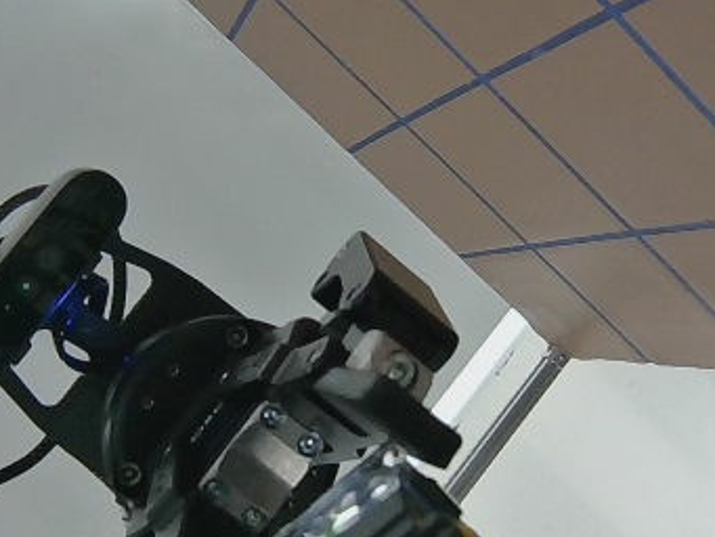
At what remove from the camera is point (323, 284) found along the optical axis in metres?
0.32

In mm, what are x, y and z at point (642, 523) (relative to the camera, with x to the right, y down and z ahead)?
(818, 732, 2788)

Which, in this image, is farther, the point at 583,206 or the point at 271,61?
the point at 271,61

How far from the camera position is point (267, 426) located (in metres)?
0.30

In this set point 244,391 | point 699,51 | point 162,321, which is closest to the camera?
point 244,391

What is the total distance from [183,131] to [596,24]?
5.734 feet

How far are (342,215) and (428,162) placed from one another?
127.8 centimetres

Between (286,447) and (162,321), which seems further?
(162,321)

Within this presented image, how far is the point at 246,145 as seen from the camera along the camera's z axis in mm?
2477

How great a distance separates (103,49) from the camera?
2389mm

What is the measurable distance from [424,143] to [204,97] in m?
1.33

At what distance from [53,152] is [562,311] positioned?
1.45m

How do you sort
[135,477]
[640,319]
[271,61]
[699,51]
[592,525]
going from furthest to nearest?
[592,525]
[271,61]
[640,319]
[699,51]
[135,477]

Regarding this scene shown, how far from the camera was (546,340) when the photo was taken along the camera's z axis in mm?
1530

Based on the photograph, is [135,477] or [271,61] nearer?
[135,477]

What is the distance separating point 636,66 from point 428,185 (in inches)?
20.88

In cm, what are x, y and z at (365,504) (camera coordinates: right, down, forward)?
(0.2, 4.4, 17.9)

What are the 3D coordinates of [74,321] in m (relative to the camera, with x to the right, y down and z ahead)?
(-0.113, 0.021, 0.384)

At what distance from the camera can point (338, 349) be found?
0.914ft

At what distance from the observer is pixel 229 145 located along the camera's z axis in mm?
2466

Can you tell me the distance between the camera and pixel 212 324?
36.7cm

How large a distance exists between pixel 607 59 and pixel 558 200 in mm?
292

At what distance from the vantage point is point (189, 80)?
2443 mm
